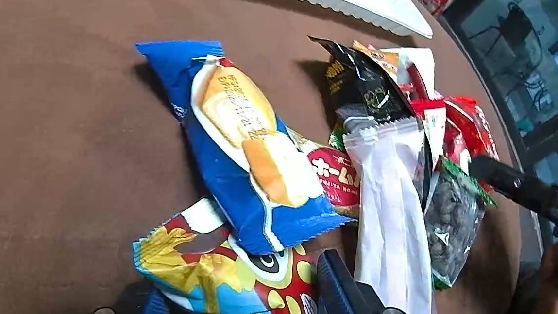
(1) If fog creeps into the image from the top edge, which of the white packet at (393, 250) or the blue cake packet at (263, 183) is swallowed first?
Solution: The blue cake packet.
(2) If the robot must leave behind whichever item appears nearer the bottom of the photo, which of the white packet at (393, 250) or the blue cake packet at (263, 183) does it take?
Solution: The blue cake packet.
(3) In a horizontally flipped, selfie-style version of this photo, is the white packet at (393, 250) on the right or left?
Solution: Left.
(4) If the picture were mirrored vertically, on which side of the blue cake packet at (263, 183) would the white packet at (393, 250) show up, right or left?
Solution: Right.
